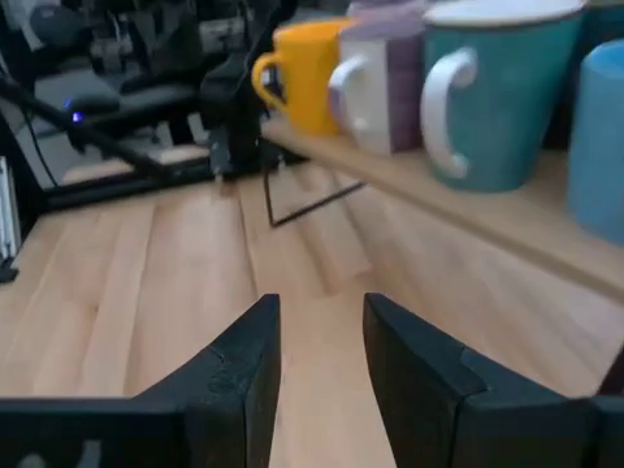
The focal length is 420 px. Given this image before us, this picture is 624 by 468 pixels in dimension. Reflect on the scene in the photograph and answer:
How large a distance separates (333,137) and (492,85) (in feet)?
0.631

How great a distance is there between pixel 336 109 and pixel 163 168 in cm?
40.7

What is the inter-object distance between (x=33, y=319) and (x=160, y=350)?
0.182 meters

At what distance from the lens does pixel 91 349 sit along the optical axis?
42.4cm

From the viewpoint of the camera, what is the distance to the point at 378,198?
614mm

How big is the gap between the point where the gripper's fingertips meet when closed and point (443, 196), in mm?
241

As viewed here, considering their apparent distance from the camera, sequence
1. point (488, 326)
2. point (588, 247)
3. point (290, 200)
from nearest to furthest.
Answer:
point (588, 247) → point (488, 326) → point (290, 200)

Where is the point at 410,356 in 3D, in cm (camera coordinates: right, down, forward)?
(1.7, 2.2, 7.6)

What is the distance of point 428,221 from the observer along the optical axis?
554 millimetres

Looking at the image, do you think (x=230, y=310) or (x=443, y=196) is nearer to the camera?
(x=443, y=196)

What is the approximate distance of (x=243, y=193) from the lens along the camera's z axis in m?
0.667

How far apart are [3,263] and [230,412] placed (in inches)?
26.14

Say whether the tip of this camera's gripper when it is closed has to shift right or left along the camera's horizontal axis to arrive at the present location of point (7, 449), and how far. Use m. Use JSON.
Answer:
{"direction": "left", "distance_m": 0.030}

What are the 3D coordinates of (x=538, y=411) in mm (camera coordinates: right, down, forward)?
(24, 19, 45)

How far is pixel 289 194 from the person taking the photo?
646mm

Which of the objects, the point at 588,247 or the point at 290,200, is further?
the point at 290,200

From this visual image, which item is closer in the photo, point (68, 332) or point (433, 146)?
point (433, 146)

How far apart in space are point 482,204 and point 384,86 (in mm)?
123

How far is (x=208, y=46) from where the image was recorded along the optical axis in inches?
18.63

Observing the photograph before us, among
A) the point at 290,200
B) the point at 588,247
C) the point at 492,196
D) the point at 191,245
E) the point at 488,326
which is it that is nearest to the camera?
the point at 588,247

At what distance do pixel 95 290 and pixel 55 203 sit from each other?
0.269 metres

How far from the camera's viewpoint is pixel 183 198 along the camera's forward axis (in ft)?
2.215

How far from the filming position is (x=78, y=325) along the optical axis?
0.453 metres

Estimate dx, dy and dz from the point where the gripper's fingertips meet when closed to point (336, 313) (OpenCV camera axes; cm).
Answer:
(2.1, 6.3, 32.7)

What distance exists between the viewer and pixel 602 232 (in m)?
0.266

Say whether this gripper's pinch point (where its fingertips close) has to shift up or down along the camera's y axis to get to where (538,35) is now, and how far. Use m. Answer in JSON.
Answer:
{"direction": "up", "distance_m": 0.135}

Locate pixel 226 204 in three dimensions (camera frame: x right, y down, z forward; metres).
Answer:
(-0.131, -0.045, 0.641)
